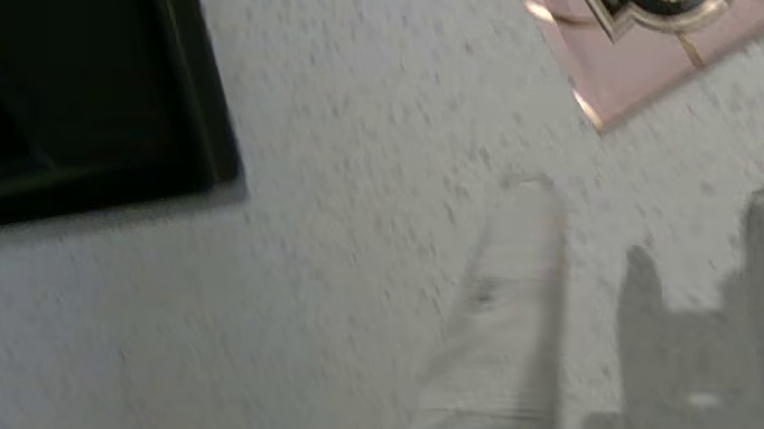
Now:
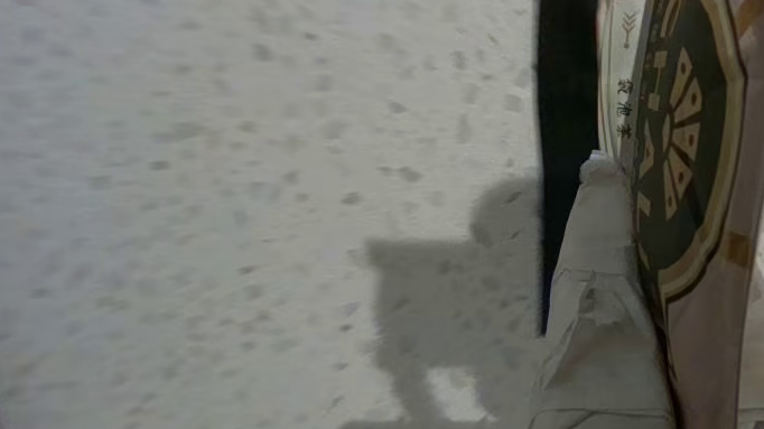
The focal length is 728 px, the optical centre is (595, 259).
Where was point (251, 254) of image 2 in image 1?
out of view
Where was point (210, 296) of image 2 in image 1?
[336, 13]
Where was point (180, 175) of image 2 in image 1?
out of view
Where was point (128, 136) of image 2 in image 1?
out of view
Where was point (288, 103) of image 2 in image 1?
out of view
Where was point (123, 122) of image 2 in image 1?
out of view
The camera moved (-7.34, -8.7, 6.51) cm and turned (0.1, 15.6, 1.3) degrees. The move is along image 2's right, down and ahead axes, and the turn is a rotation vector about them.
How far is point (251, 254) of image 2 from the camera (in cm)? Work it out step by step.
In image 1: out of view, so can't triangulate
Estimated depth: about 14.3 cm
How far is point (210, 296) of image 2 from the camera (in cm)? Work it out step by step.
In image 1: (336, 13)
Lens distortion: small
Corrected for the turn = (336, 13) rotated by (-0.1, -15.6, -1.3) degrees = (75, -14)
Disparity in y = -14 - 296 = -310 px
Pixels from centre = -14 - 259 = -273 px
Depth = (focal length * move down - pixels from centre * move ahead) / disparity = (728 * (-8.7) - (-273) * 6.51) / (-310) = (-6333.6 - (-1777.23)) / (-310) = -4556.37 / (-310) = 14.7 cm
